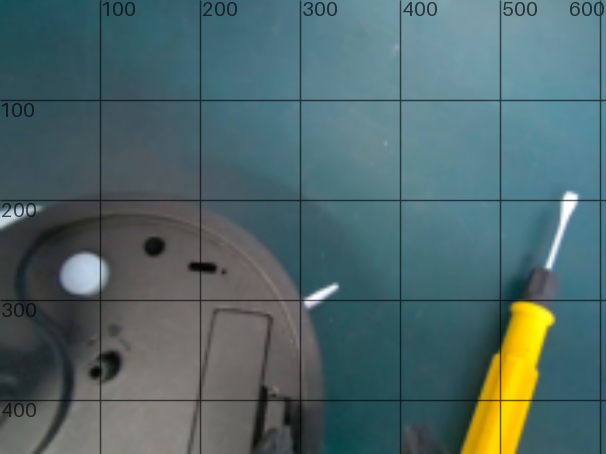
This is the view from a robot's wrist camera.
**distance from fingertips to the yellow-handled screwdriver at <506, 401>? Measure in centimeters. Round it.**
9 centimeters

